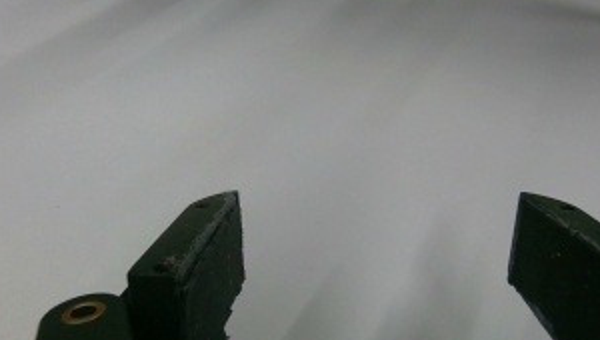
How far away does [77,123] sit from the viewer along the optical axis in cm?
19.0

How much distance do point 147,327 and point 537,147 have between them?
6.77 inches

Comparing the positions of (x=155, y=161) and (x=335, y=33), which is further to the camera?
(x=335, y=33)

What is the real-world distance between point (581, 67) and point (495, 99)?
0.200 ft

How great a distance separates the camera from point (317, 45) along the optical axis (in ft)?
0.745

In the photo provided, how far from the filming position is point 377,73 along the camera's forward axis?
212 mm

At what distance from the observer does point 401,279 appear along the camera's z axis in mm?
140

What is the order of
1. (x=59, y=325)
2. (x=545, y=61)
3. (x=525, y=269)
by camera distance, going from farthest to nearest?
1. (x=545, y=61)
2. (x=525, y=269)
3. (x=59, y=325)

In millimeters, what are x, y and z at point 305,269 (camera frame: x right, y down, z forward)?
(2, 33, 144)

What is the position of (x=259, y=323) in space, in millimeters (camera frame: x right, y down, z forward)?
(-12, 47, 132)

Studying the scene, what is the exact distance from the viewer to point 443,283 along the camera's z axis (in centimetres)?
13.9

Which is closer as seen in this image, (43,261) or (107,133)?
(43,261)

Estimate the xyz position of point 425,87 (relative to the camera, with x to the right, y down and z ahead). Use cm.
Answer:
(6.0, -4.0, 20.5)

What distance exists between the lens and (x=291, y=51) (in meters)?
0.223

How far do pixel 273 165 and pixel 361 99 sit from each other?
0.182 ft

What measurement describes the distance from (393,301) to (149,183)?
0.326 ft

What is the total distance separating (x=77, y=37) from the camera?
230 mm

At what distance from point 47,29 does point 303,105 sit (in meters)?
0.140

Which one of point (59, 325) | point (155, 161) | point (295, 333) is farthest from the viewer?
point (155, 161)

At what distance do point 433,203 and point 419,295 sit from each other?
0.039m

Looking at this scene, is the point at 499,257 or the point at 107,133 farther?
the point at 107,133

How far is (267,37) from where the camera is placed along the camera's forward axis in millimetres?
231

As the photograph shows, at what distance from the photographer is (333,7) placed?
9.89 inches
